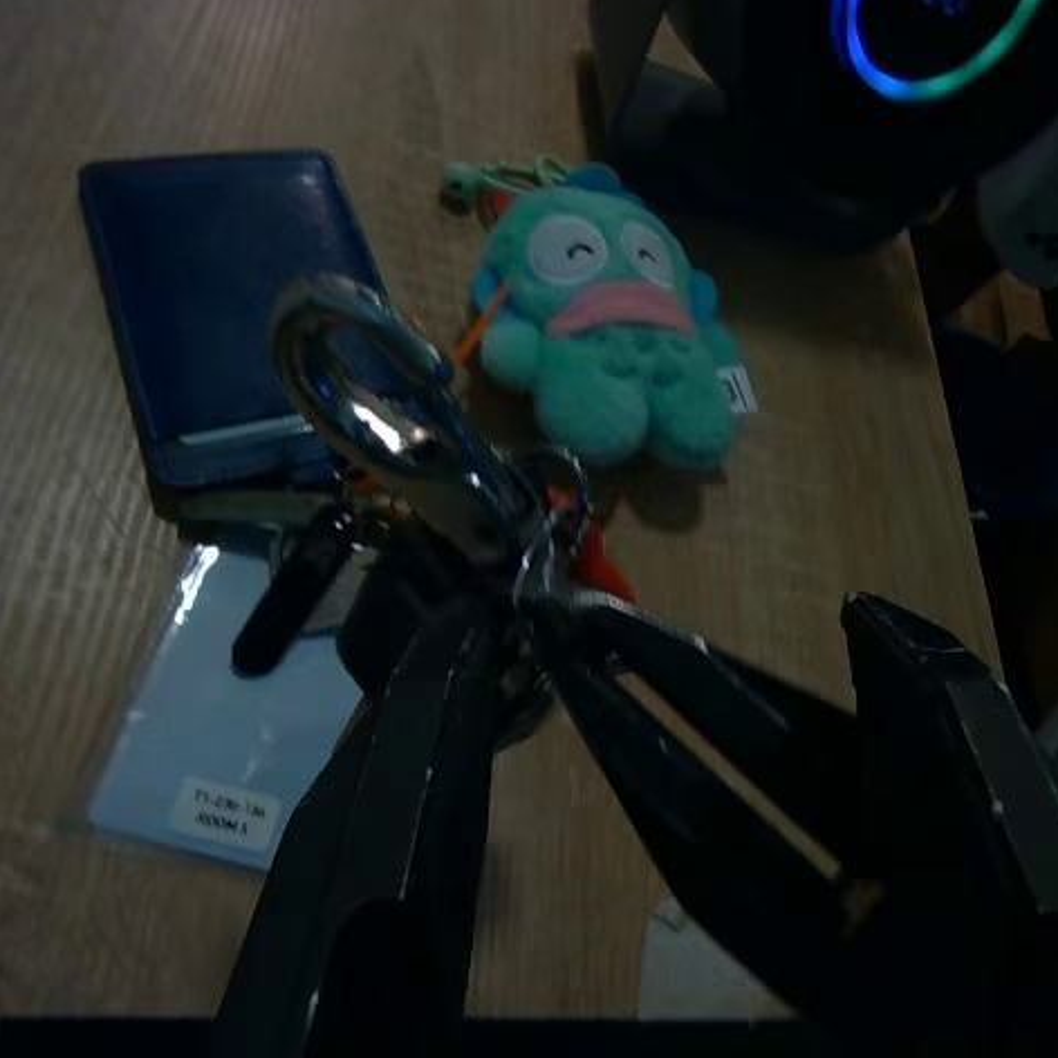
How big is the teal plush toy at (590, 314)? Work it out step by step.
True size ≈ 9.5 cm
Edge pixels: (501, 221), (724, 454)
Size in the image = √((724 − 501)² + (454 − 221)²) = 323 px
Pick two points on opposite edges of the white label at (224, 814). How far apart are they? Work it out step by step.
True size ≈ 1.1 cm
Edge pixels: (217, 842), (231, 788)
Size in the image = √((231 − 217)² + (842 − 788)²) = 56 px
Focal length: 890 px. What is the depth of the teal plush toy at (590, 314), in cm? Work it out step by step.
Depth = focal length × true size / size in the image = 890 × 9.5 / 323 = 26.2 cm
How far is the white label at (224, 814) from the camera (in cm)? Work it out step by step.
Depth = focal length × true size / size in the image = 890 × 1.1 / 56 = 17.5 cm
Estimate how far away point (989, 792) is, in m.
0.07
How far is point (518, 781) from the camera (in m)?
0.23
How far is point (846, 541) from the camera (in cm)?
31.2
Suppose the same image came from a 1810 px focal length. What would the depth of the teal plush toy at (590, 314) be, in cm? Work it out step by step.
Depth = focal length × true size / size in the image = 1810 × 9.5 / 323 = 53.2 cm
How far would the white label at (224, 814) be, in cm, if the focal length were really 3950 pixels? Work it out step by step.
Depth = focal length × true size / size in the image = 3950 × 1.1 / 56 = 77.6 cm
